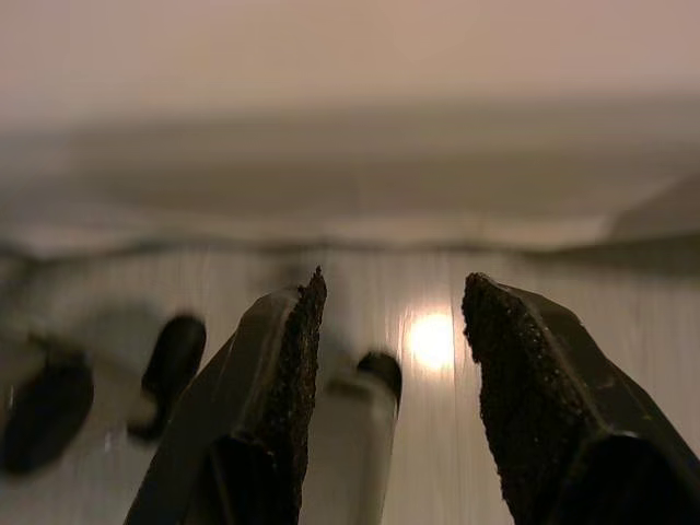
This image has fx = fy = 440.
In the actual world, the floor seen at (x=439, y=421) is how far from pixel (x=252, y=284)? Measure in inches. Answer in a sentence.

The direct distance between the floor seen at (x=439, y=421) and pixel (x=252, y=284) works out to 12.5 in.

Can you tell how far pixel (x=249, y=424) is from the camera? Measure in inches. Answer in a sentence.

The z-distance from the camera to pixel (x=249, y=424) is 2.4 in.

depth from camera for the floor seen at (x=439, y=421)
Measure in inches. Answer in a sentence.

The floor seen at (x=439, y=421) is at a depth of 23.2 in.

